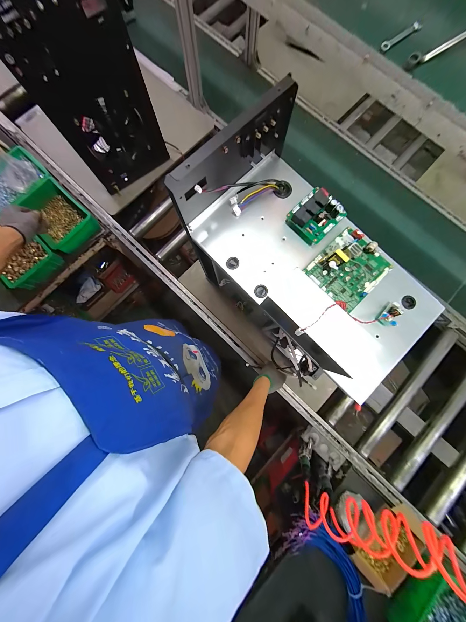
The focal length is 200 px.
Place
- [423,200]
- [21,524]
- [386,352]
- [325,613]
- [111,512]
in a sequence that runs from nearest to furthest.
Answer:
[21,524] → [111,512] → [386,352] → [325,613] → [423,200]

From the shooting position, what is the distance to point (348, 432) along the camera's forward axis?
108.7 centimetres

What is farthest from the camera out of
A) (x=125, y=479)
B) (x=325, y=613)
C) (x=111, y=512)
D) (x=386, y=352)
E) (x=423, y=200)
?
(x=423, y=200)

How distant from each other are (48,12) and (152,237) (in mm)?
669

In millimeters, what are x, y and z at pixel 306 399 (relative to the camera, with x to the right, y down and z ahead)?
(259, 313, 709)

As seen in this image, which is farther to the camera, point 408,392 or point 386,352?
point 408,392

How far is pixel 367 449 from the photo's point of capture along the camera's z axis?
27.93 inches

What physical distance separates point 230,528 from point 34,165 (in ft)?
3.907

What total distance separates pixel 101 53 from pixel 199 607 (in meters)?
0.961

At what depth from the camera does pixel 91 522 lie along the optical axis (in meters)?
0.145

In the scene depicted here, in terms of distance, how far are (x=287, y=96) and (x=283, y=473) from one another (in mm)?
1282

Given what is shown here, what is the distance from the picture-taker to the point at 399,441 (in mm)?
1128

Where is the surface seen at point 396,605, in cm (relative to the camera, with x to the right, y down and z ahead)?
(49.5, 88.8, 60.5)

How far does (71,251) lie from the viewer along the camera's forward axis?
29.19 inches

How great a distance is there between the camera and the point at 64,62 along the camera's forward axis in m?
0.448

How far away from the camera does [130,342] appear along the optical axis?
0.348m

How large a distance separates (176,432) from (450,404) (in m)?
0.996

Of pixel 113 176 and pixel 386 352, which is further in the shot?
pixel 113 176

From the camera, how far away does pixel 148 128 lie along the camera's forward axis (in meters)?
0.675

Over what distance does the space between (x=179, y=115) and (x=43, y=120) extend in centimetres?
59.7

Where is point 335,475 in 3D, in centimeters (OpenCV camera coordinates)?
(35.0, 56.0, 68.3)

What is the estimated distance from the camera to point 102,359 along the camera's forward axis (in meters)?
0.250

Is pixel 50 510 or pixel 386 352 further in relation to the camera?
pixel 386 352
